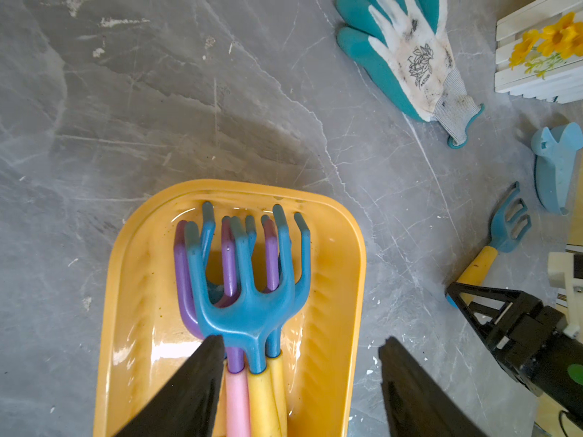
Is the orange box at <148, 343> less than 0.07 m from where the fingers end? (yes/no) no
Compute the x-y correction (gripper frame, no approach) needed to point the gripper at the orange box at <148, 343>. left by 0.115 m and down by 0.082 m
